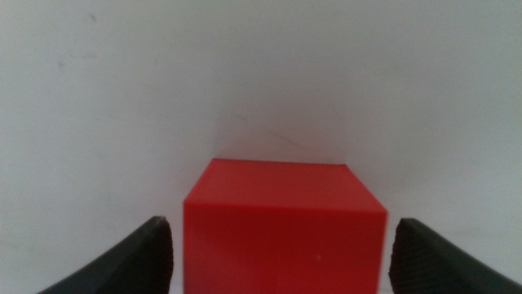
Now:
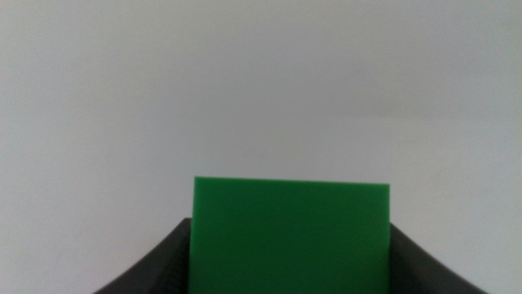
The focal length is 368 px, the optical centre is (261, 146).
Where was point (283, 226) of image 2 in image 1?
moved
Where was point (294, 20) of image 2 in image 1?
out of view
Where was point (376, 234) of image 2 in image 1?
on the gripper
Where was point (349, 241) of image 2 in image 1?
moved
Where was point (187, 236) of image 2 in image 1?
on the gripper
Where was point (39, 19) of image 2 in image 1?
out of view
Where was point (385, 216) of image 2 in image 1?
on the gripper
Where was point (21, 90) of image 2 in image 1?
out of view
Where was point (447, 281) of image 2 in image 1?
on the gripper
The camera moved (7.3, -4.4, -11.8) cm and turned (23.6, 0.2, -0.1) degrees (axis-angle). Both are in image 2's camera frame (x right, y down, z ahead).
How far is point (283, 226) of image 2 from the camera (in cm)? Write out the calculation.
Same point in image 1: it moved, so can't triangulate
Estimated depth ≈ 10.4 cm
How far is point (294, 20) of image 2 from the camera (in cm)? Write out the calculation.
Same point in image 1: out of view, so can't triangulate
Estimated depth ≈ 29.6 cm
